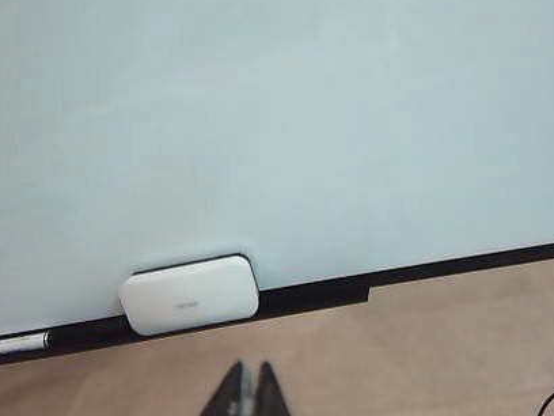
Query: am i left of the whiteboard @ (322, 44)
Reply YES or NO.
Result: YES
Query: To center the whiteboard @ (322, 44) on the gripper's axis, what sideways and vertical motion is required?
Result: 0.4 inches right, then 5.0 inches down
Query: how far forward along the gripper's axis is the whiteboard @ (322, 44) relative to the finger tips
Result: 16.6 inches
